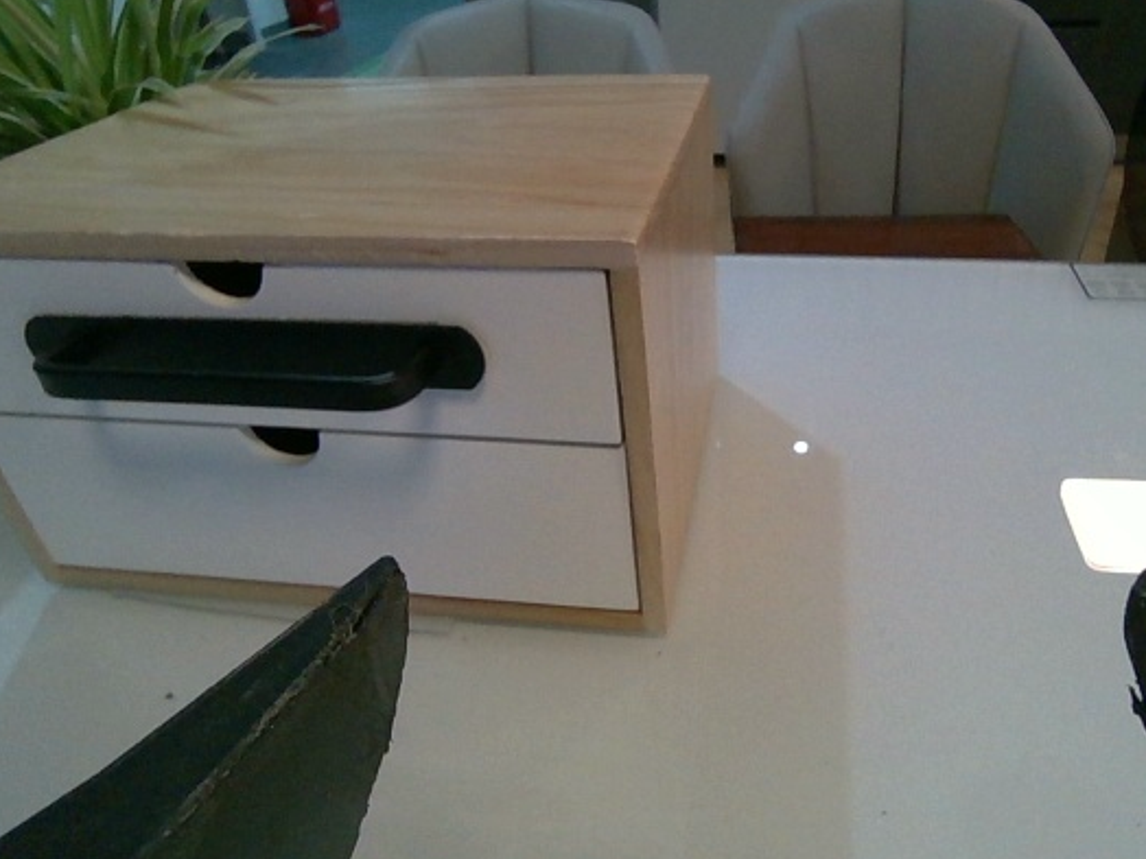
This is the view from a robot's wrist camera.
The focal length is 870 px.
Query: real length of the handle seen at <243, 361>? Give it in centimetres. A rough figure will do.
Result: 19
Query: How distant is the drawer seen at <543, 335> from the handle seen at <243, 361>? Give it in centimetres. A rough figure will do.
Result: 12
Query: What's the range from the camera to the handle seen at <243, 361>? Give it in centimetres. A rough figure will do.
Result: 34
